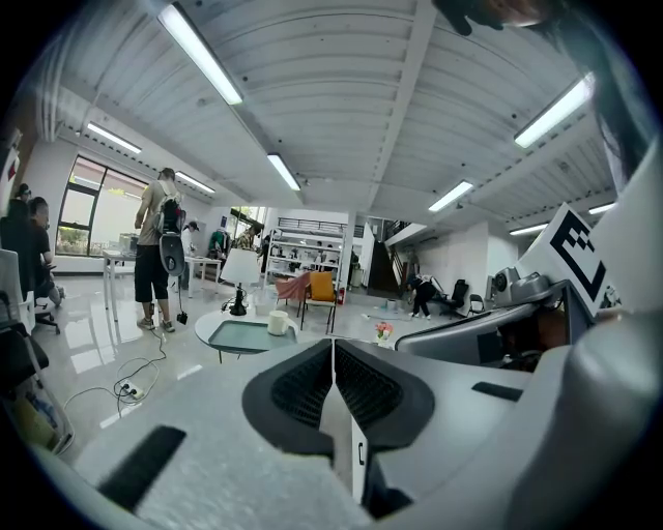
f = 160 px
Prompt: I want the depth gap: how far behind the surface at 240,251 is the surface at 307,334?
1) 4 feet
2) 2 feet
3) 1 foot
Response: 1) 4 feet

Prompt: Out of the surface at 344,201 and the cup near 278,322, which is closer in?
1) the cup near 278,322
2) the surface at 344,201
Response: 1) the cup near 278,322

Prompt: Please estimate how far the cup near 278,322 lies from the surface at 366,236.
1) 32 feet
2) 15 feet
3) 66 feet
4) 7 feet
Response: 2) 15 feet

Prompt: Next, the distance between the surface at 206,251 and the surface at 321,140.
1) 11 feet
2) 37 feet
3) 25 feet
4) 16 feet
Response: 4) 16 feet

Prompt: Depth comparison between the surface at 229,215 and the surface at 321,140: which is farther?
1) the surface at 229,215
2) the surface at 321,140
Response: 1) the surface at 229,215

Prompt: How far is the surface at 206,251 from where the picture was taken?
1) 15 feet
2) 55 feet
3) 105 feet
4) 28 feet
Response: 1) 15 feet

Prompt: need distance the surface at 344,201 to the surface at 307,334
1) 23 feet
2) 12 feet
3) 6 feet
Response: 2) 12 feet

